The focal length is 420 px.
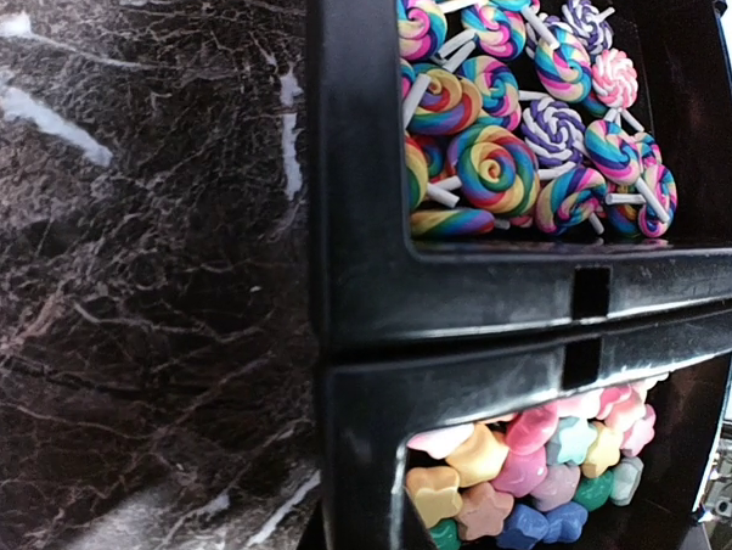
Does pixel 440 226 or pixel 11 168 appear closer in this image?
pixel 11 168

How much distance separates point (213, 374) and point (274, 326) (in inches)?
0.90

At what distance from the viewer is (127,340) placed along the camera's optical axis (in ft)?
0.288

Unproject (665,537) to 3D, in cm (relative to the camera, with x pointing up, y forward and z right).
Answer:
(-11.5, 12.6, 13.5)

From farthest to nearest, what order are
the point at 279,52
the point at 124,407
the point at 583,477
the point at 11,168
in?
the point at 583,477, the point at 279,52, the point at 124,407, the point at 11,168

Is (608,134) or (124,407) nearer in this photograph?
(124,407)

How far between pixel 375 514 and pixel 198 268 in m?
0.073

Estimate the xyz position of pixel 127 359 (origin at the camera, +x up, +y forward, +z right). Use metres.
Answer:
(-0.020, 0.088, -0.058)

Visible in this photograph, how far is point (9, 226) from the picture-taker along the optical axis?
65mm

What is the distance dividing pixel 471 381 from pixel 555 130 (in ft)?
0.318

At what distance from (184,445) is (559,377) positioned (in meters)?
0.095

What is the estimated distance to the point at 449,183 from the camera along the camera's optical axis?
107mm

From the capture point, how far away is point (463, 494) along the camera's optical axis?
0.129 m

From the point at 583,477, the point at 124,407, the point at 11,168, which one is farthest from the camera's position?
the point at 583,477

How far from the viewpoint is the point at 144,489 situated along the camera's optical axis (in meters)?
0.091

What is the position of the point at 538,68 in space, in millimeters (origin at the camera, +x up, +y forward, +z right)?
(68, 118, 57)

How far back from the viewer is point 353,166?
51mm

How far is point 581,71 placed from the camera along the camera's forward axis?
0.117 meters

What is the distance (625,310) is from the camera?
0.218ft

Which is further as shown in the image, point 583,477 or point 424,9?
point 583,477

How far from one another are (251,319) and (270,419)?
33 millimetres

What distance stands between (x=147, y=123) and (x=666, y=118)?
0.198m

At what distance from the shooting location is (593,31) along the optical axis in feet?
0.403
